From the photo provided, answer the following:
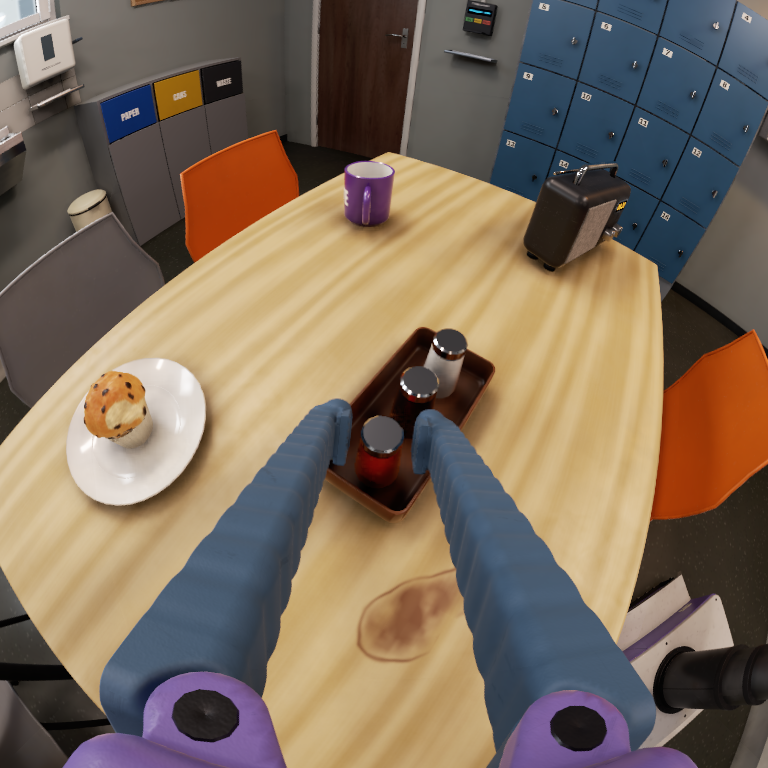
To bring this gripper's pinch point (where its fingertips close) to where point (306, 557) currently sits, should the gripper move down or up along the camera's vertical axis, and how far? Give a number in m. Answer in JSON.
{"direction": "down", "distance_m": 0.109}

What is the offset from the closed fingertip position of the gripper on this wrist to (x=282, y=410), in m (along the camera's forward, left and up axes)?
(0.081, 0.104, 0.014)

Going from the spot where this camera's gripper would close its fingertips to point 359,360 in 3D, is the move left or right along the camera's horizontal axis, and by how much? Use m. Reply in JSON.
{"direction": "left", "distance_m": 0.026}

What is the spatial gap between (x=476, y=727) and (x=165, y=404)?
1.440ft

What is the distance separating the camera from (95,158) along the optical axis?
53.52 inches

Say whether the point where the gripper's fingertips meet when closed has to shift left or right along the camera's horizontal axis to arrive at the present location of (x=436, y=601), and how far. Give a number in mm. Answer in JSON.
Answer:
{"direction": "right", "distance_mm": 46}

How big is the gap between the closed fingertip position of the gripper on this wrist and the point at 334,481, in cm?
6.5

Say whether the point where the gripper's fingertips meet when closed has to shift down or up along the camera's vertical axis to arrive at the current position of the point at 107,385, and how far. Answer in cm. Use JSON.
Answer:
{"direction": "up", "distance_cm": 4.0}

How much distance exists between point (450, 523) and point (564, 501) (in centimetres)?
24.9

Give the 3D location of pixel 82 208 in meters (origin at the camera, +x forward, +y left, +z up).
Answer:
(1.378, 1.590, 0.925)

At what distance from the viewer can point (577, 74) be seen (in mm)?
1192

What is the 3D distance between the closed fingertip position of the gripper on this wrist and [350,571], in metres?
0.122

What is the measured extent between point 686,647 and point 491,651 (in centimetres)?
113.9

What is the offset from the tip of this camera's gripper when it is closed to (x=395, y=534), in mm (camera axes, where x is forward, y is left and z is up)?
(16, -12, -93)

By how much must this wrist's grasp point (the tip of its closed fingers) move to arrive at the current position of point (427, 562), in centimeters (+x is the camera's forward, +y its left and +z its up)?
(0.3, -4.0, -11.5)

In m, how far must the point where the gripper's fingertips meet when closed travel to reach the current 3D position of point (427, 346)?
0.169

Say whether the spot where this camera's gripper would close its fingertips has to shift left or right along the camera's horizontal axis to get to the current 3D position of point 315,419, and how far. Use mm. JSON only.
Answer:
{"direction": "left", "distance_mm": 45}

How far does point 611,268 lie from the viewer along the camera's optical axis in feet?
2.029

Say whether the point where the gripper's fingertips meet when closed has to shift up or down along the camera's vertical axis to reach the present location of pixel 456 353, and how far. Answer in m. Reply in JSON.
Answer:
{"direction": "up", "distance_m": 0.070}

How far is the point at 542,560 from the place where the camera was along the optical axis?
94mm
